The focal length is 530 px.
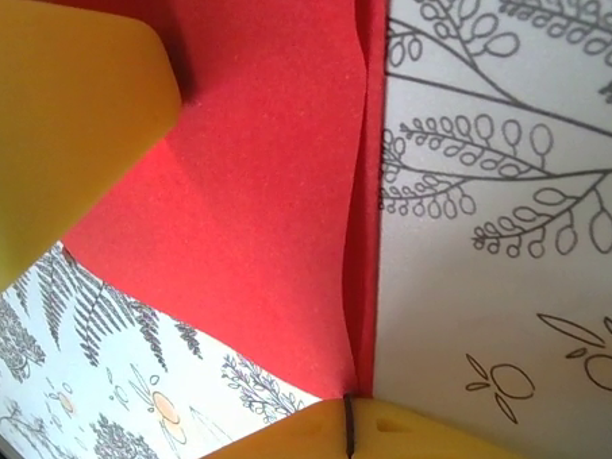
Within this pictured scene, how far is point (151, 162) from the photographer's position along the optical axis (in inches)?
3.84

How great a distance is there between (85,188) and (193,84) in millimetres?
24

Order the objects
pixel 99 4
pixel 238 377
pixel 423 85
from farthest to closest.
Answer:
pixel 238 377
pixel 99 4
pixel 423 85

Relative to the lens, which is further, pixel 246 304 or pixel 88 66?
pixel 246 304

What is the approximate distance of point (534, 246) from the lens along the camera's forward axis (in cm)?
5.9

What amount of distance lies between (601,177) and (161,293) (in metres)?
0.094

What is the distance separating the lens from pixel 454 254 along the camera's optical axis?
0.067m

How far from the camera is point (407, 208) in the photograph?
0.068 m

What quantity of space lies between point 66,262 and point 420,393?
10.8 cm

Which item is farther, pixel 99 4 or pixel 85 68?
pixel 99 4

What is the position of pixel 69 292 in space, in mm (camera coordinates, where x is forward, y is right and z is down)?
(156, -68, 18)

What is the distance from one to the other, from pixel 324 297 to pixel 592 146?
45 millimetres

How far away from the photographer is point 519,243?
0.060 metres

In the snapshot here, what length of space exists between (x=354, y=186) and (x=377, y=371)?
33mm

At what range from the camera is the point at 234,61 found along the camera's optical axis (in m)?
0.075

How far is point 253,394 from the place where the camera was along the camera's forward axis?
11.4 cm

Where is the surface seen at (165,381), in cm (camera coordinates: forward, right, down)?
(14.0, -3.6, 3.9)

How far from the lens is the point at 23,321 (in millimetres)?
197

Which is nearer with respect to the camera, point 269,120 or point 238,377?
point 269,120

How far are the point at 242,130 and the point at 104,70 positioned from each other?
0.79 inches

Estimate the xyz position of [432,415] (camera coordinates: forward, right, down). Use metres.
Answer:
(0.081, 0.020, 0.029)

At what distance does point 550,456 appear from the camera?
0.229 feet

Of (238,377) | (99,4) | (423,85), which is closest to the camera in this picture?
(423,85)
